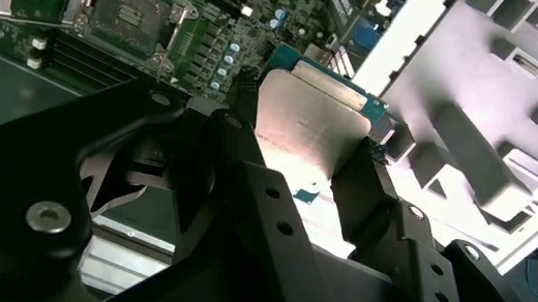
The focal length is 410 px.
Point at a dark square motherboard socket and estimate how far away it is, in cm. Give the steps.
Pixel: (136, 7)
Opposite edges: (97, 1), (160, 34)
Apparent size = sqrt((160 - 97)^2 + (34 - 1)^2) = 71 px
Physical size: about 5.8 cm
Depth = focal length * physical size / apparent size = 410 * 5.8 / 71 = 33.5 cm
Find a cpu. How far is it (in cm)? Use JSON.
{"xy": [311, 121], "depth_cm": 14.6}
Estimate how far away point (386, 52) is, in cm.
21.5
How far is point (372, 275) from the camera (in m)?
0.09
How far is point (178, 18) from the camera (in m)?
0.35
